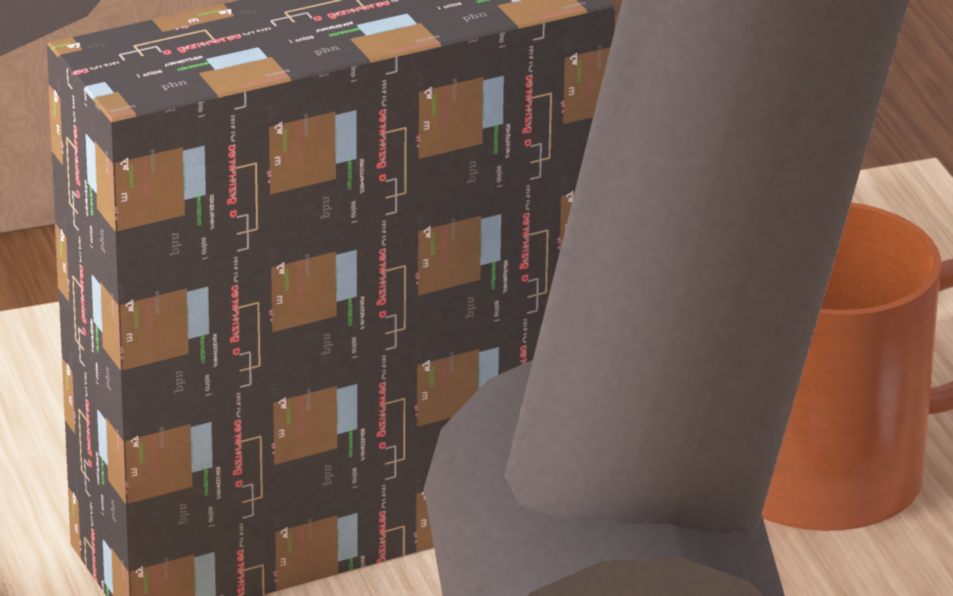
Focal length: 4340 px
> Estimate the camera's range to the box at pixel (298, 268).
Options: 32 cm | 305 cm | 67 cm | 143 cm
143 cm
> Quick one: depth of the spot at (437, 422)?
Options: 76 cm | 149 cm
149 cm
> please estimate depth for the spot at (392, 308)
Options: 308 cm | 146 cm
146 cm
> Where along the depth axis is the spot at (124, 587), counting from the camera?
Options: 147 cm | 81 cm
147 cm
